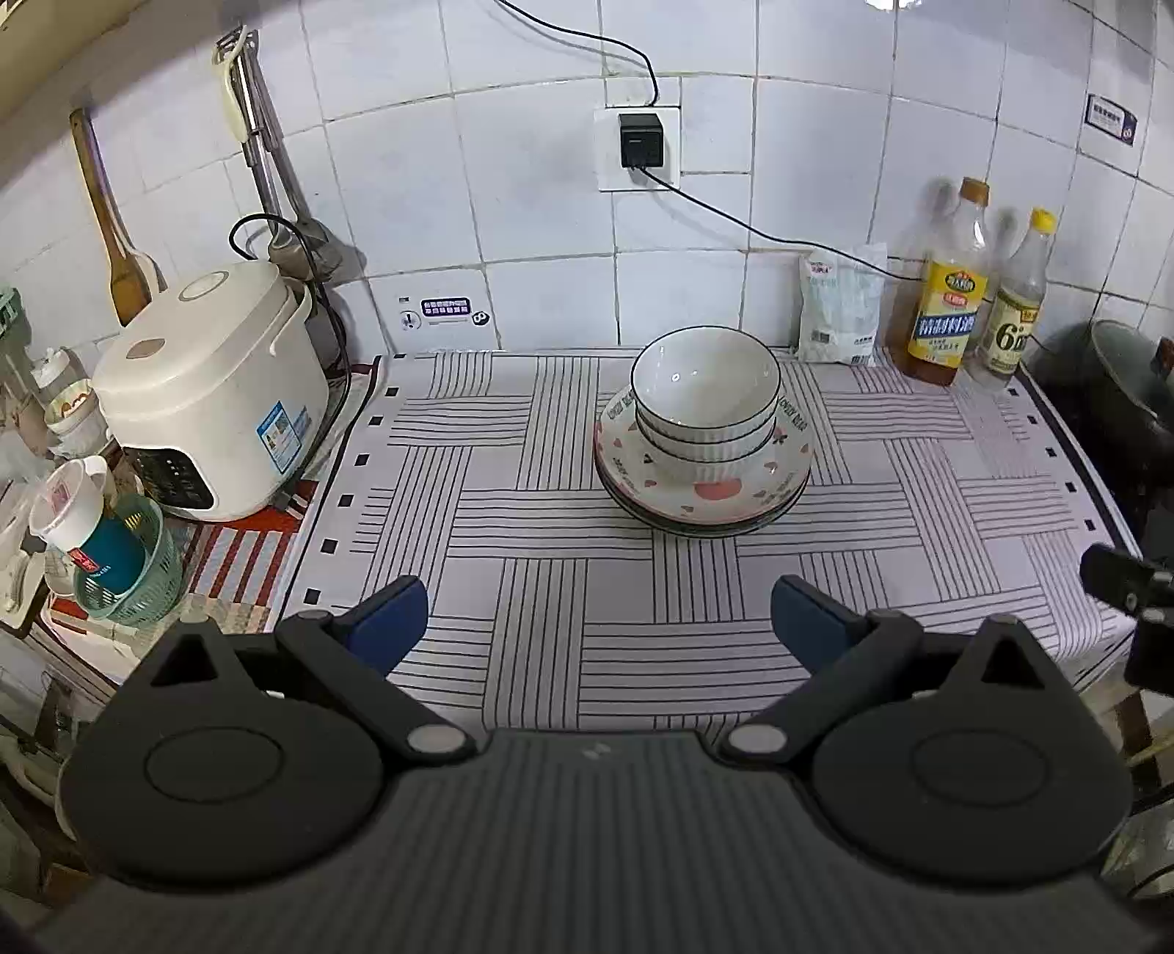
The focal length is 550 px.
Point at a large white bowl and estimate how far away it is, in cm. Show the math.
Position in the image: (706, 382)
Endpoints: (632, 384), (781, 384)
Span in pixels = 781 - 632 = 149 px
Physical span ≈ 11.9 cm
Depth = focal length * physical span / span in pixels = 550 * 11.9 / 149 = 43.9 cm
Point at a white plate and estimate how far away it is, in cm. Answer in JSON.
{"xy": [621, 448], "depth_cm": 51.2}
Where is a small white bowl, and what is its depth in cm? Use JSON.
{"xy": [743, 445], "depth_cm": 41.0}
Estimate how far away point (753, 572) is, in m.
0.441
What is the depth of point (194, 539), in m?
0.502
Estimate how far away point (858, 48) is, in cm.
38.7
